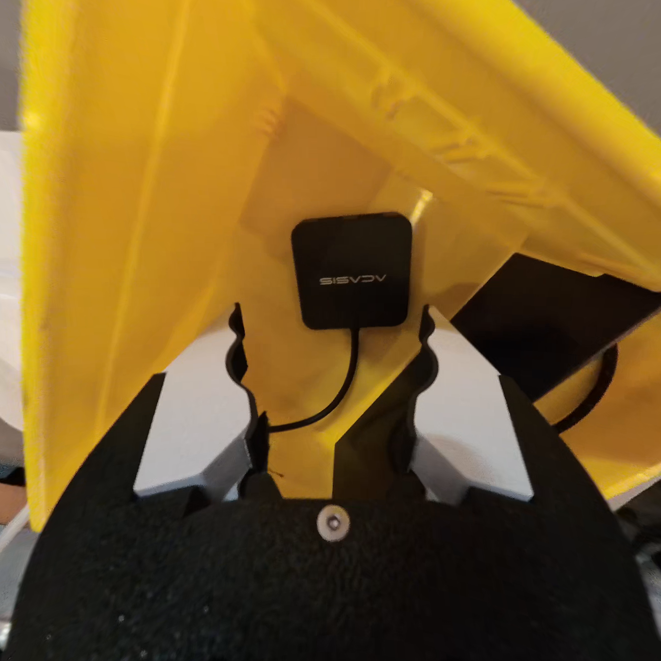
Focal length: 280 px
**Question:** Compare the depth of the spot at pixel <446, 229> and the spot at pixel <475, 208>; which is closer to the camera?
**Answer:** spot at pixel <475, 208>

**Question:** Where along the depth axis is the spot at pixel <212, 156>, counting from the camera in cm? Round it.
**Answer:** 10

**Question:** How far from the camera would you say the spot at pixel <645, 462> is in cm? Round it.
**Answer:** 16

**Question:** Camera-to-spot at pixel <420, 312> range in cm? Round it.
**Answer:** 17

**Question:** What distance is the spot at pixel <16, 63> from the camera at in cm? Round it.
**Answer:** 12

